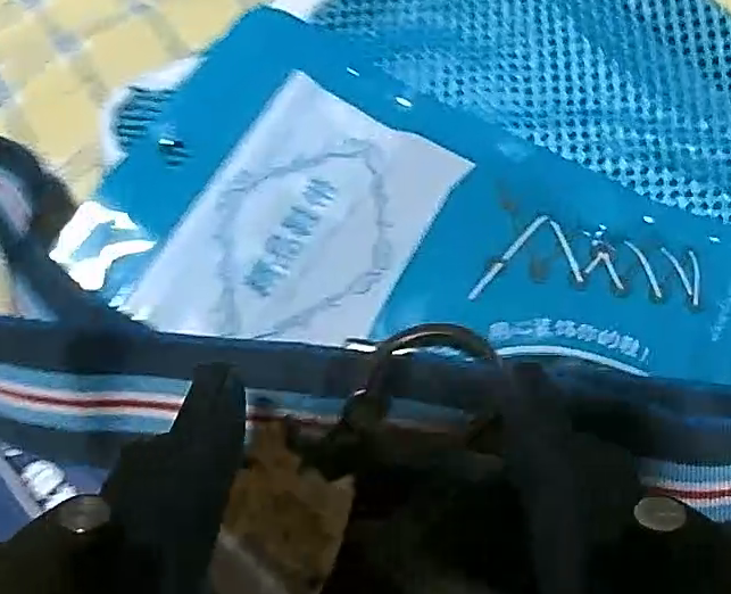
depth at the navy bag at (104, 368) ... 5.7 in.
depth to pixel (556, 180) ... 6.5 in.
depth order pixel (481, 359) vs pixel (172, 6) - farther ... Pixel (172, 6).
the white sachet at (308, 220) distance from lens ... 6.7 in.
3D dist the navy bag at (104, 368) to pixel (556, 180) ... 4.5 in.
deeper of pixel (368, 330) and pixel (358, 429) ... Pixel (368, 330).
